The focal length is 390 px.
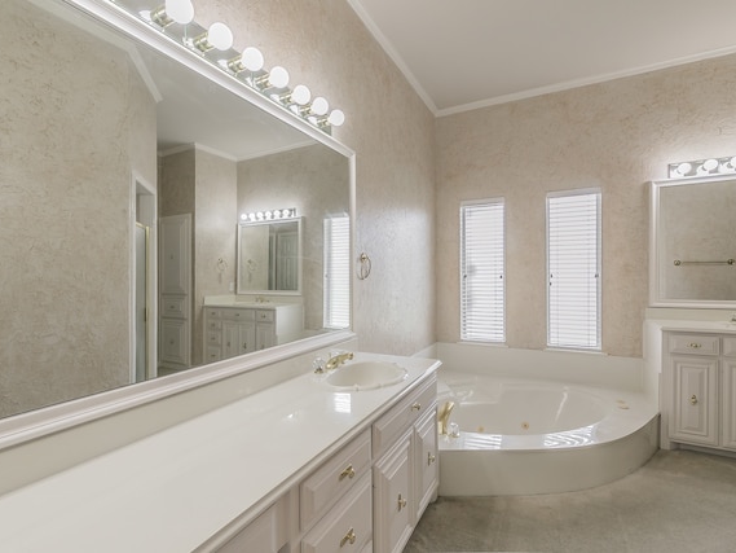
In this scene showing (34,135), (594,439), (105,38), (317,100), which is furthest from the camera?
(594,439)

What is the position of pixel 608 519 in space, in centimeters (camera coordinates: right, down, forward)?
(125, 127, 203)

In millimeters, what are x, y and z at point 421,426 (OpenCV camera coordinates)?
(247, 700, 1808)

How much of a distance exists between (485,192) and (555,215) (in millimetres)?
656

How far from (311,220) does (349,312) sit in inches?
23.9

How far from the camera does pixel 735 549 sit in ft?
5.93

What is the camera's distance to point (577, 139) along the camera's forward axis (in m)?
3.39

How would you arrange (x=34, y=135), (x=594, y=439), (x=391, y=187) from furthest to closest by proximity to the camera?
(x=391, y=187) > (x=594, y=439) > (x=34, y=135)

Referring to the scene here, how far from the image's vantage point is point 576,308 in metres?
3.44

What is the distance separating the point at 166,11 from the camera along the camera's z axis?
117 cm

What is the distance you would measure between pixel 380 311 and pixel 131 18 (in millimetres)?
2041

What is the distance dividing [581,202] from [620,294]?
85cm

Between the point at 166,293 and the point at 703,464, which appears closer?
the point at 166,293

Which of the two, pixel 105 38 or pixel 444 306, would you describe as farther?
pixel 444 306

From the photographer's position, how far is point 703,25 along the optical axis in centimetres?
265

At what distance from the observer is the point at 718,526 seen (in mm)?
1969

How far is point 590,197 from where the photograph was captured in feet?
11.1

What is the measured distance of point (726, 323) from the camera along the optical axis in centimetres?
284

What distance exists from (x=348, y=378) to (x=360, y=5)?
2.23 m

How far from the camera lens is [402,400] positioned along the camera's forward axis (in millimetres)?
1576

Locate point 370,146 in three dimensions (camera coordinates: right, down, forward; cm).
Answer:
(2, -86, 258)

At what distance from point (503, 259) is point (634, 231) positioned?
1.05 m

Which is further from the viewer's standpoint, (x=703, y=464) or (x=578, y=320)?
(x=578, y=320)
